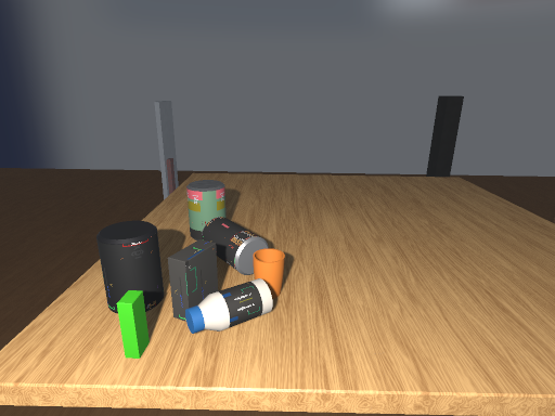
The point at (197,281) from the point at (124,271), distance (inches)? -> 4 inches
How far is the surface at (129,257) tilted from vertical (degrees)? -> 0 deg
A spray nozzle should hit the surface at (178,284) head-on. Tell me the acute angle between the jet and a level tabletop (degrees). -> 0 deg
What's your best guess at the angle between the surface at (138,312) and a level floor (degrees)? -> 89 deg
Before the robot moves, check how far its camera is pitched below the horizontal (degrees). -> 19 deg
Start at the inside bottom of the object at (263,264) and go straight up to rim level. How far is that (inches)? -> 2 inches
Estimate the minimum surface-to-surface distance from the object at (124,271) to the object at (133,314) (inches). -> 2 inches
